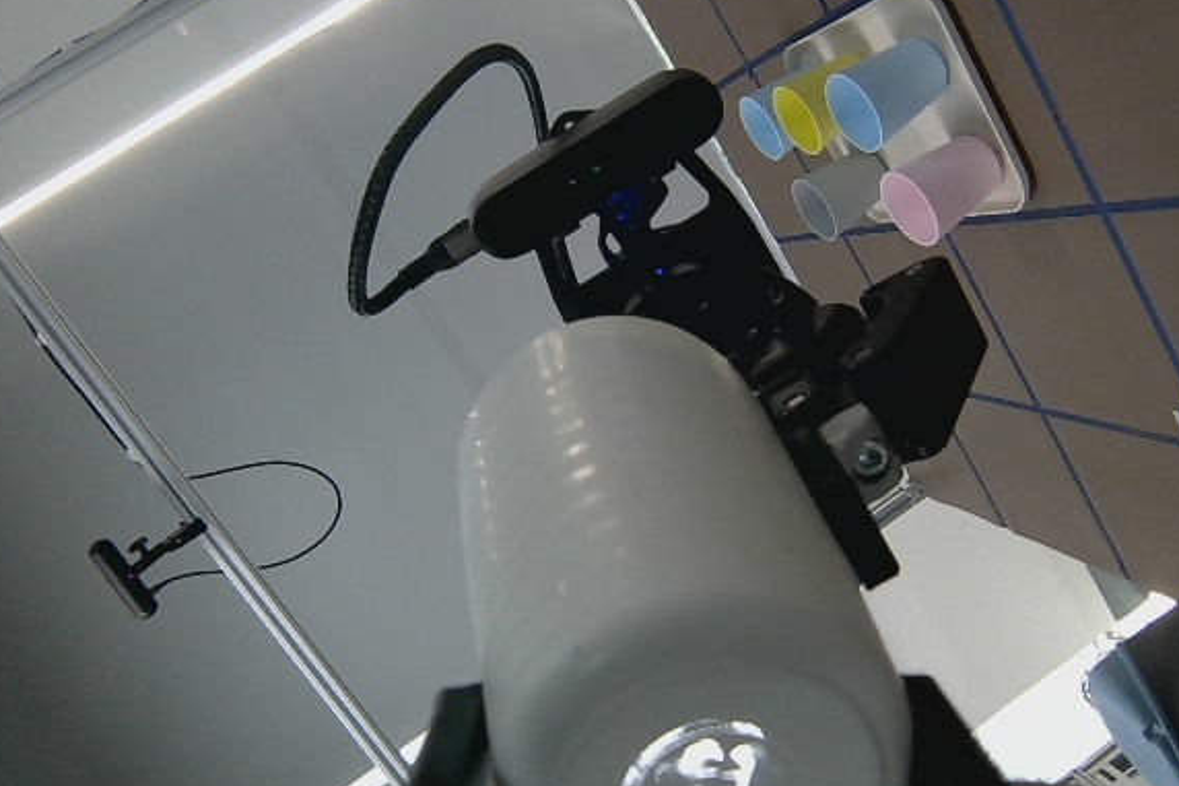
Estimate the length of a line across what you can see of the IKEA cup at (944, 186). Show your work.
True span ≈ 6.5 cm
Edges: (928, 153), (961, 220)
Span in the image = √((961 - 928)² + (220 - 153)²) = 75 px
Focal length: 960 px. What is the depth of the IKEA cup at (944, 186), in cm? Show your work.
Distance from the camera = focal length × true span / span in the image = 960 × 6.5 / 75 = 83.2 cm
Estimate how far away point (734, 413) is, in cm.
16.0
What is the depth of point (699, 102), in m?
0.29
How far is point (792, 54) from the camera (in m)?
1.05
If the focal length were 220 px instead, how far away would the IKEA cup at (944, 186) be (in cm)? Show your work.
Distance from the camera = focal length × true span / span in the image = 220 × 6.5 / 75 = 19.1 cm
